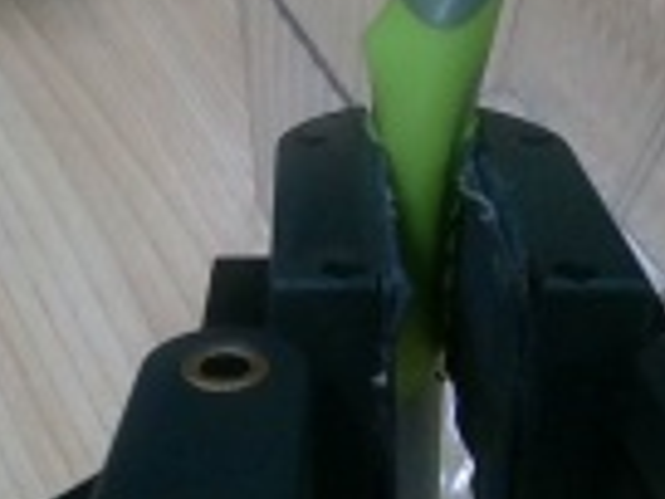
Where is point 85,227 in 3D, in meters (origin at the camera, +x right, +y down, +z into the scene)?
(-0.060, -0.006, 0.258)

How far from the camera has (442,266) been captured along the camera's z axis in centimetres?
10.1

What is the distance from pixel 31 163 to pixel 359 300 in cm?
20.6

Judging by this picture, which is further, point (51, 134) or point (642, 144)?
point (51, 134)

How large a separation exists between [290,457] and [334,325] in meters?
0.016

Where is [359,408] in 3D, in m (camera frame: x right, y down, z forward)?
(0.002, 0.012, 0.081)

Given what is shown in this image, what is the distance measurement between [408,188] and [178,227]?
16.8cm

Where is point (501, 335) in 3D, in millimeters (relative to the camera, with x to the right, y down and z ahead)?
(13, 6, 83)

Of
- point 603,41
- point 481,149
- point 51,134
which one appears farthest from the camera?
point 51,134

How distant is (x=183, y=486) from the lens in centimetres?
6.2

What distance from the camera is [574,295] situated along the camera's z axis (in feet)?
0.251

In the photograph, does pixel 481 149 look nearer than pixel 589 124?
Yes

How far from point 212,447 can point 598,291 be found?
0.030m

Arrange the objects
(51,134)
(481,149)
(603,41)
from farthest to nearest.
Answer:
(51,134) → (603,41) → (481,149)

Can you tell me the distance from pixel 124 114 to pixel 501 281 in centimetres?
20.9

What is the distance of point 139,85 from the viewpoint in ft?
0.928

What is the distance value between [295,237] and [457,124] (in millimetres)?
21

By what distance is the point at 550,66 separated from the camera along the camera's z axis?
27.0 centimetres

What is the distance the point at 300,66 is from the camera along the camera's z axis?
0.187 meters

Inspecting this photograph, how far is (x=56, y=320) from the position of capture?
24.5 centimetres

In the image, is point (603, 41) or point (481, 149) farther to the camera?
point (603, 41)

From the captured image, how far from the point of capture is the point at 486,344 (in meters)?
0.087

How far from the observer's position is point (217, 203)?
265 mm
